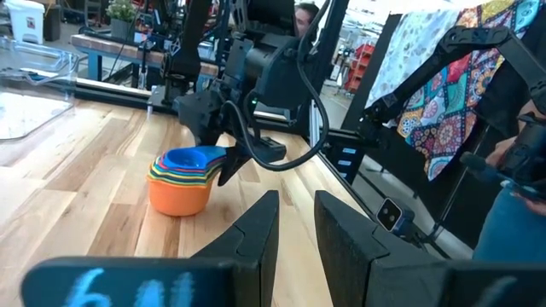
Estimate the camera's range to the point at <413, 203>. [metres] No need to be exact. -> 2.8
Estimate how far the point at <134, 213> lies from the point at <421, 108> in the physical scene. [metres] No need to be exact. -> 3.0
How far away does the point at <421, 108> sit from the point where this was shot (metres)? No need to be exact. -> 2.7
Let me know the depth of the point at <189, 120>. [metres] No need to be exact. -> 0.3
Which one is farther, camera-wise: the point at <435, 148> or the point at <308, 124>? -> point at <435, 148>
I need to know: is the point at <134, 213> nearer the camera than the point at <413, 151> is? True or false? -> True.
What's the spatial distance between the point at <413, 203> and the point at <189, 120> (metres)? No need to be exact. -> 2.9
